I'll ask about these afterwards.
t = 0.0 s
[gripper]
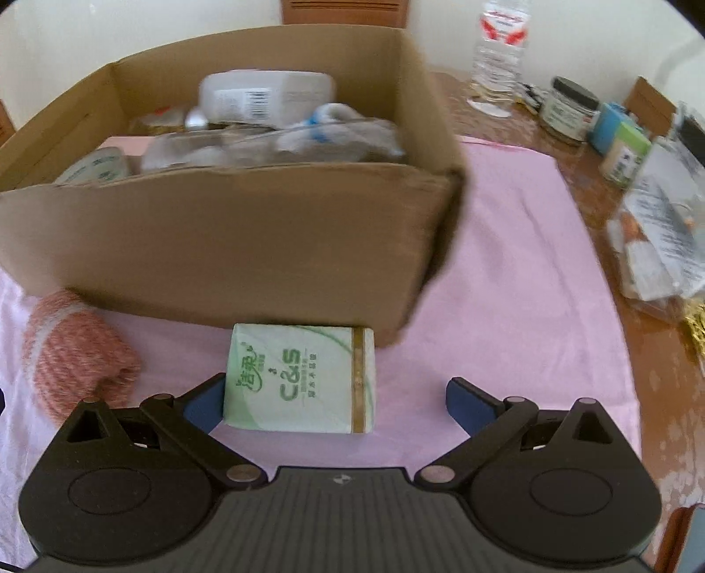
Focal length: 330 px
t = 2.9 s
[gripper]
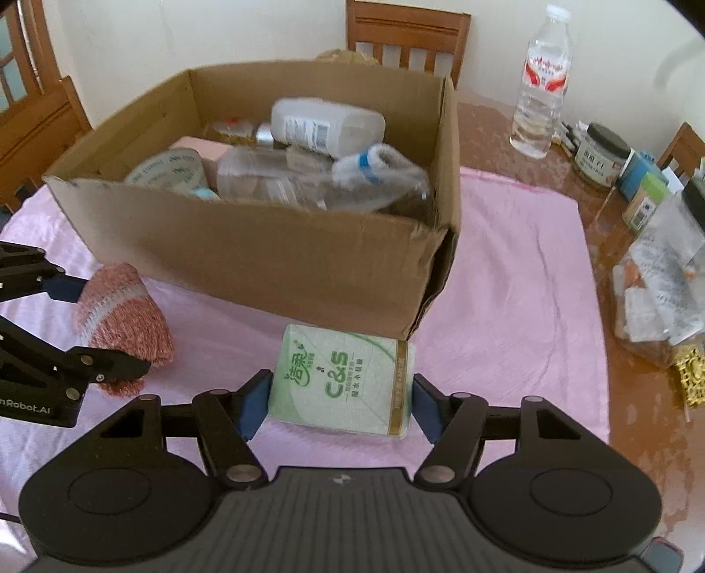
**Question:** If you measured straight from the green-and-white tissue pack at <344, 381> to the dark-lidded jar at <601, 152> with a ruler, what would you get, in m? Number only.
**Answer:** 0.440

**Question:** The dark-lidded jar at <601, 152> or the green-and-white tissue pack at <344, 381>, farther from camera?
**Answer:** dark-lidded jar

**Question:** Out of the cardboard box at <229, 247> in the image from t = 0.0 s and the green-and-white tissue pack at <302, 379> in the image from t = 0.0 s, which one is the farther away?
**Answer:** green-and-white tissue pack

